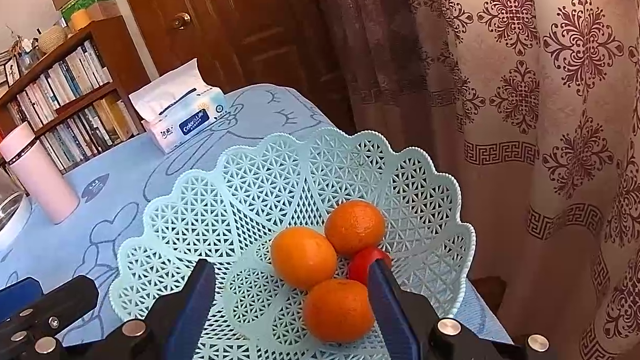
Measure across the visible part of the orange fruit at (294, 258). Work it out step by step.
Physical span ≈ 3.7 cm
Endpoints: (274, 268), (329, 243)
Apparent span = sqrt((329 - 274)^2 + (268 - 243)^2) = 60 px
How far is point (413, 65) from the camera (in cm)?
81.5
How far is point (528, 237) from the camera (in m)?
0.407
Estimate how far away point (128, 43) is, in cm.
113.2
